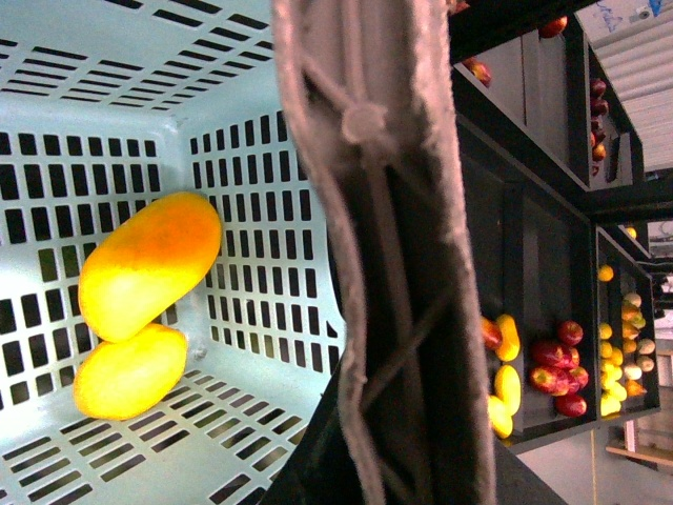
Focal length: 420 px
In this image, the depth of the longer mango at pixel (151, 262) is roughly 0.256 m.
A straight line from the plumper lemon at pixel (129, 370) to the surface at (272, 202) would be 0.142 m long.
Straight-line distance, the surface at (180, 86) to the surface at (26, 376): 0.207 m.
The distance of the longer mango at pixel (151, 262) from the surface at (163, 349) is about 0.065 m.
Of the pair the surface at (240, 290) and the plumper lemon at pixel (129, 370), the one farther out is the surface at (240, 290).
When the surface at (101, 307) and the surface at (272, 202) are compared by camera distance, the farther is the surface at (272, 202).
